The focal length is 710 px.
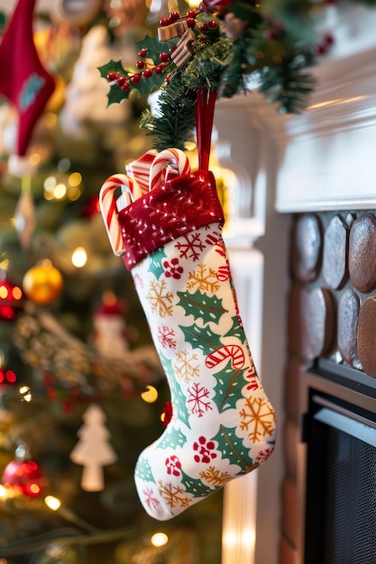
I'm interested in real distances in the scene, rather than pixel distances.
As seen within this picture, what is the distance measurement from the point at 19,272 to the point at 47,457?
58 cm

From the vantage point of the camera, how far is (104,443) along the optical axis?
79.8 inches

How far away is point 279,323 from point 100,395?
74 cm

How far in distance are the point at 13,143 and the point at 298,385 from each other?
1053mm

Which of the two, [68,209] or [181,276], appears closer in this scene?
[181,276]

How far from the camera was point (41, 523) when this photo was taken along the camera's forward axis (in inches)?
84.4

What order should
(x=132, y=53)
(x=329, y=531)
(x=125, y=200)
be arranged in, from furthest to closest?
(x=132, y=53) → (x=329, y=531) → (x=125, y=200)

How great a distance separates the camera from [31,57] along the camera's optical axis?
1729 millimetres

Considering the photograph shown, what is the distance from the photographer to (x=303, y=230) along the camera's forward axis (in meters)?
1.35

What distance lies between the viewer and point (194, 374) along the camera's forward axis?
1021 millimetres

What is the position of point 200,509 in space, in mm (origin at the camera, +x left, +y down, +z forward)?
(-35, 637, 1982)

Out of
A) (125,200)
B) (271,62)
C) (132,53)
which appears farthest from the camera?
(132,53)

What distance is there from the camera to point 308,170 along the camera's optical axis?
1228 millimetres

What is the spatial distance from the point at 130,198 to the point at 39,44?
48.5 inches

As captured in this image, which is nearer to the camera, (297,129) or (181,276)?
(181,276)

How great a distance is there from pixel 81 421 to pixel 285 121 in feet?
4.15

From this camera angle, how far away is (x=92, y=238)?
6.49 ft

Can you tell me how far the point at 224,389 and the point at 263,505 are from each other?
0.59m

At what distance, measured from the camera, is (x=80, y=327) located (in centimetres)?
220

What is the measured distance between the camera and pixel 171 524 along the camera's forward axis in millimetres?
2021

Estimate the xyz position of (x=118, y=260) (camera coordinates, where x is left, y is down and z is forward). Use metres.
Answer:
(0.19, -0.06, 1.99)

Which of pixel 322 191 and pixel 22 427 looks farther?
pixel 22 427

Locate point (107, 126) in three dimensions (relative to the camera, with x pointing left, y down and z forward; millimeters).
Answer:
(228, -442, 2012)
